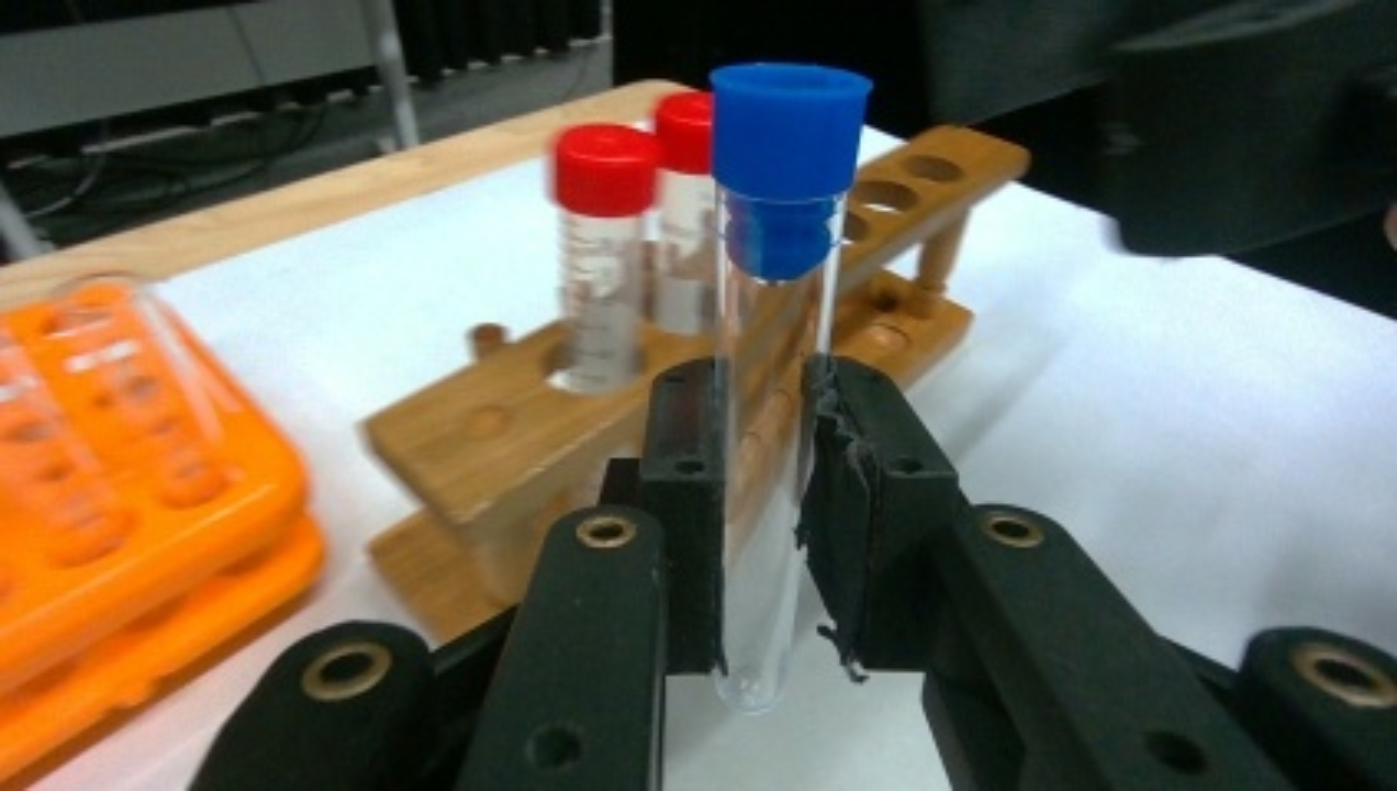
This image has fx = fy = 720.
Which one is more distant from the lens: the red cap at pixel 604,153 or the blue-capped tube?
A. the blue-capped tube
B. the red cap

B

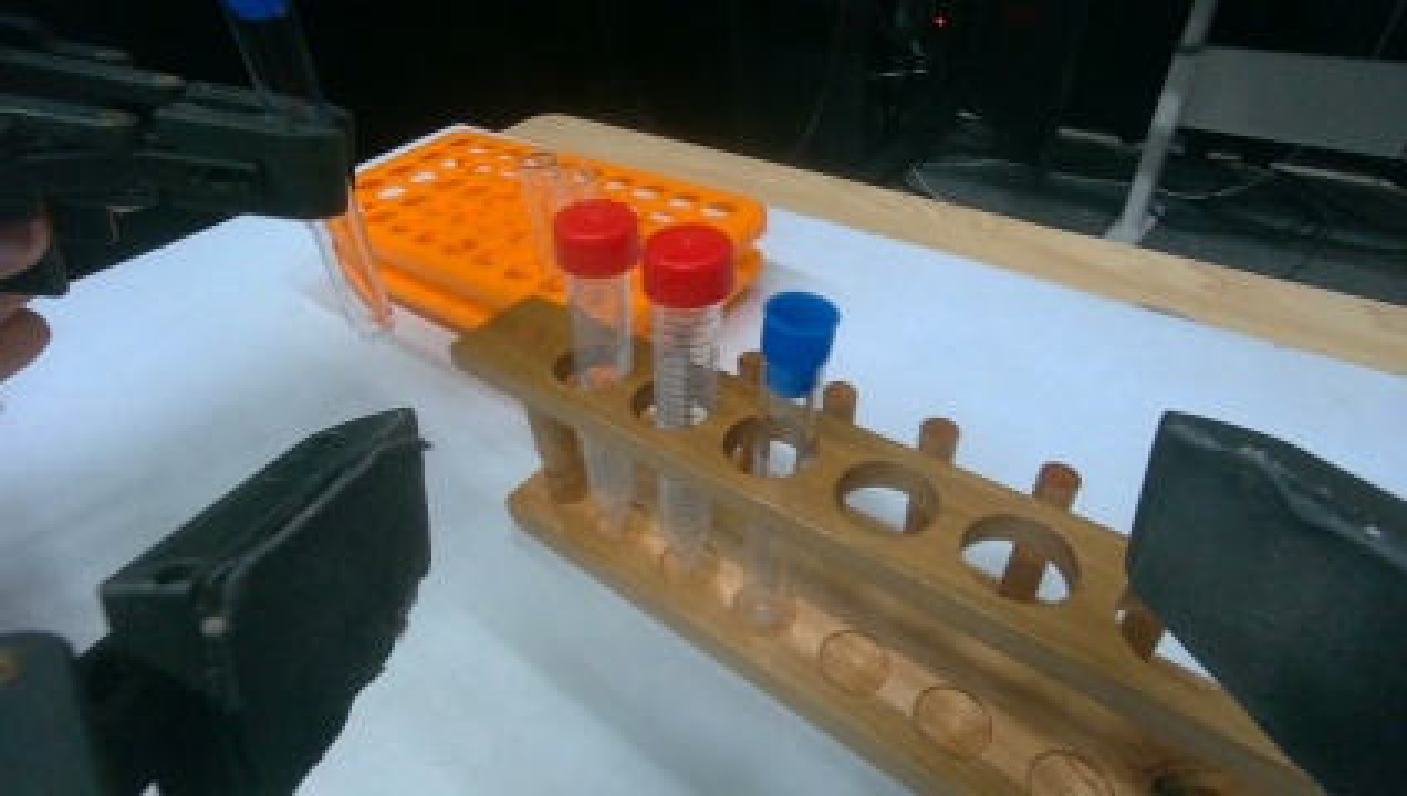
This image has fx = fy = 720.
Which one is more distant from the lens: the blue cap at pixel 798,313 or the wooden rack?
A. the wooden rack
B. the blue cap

A

